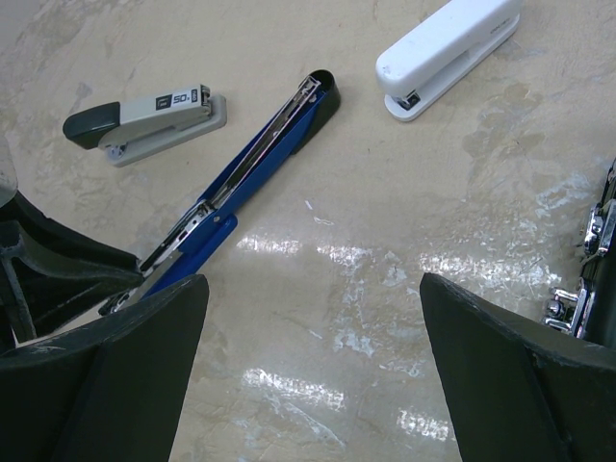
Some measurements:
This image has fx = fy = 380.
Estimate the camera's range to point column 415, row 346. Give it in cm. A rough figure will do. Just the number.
25
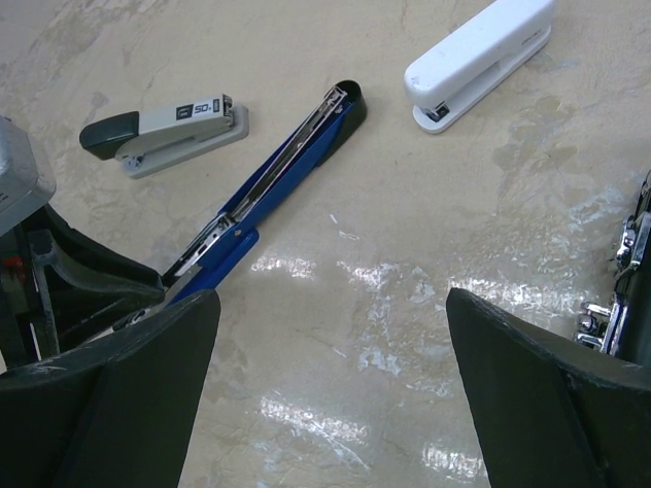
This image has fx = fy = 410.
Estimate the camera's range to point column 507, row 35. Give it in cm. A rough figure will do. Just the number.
24
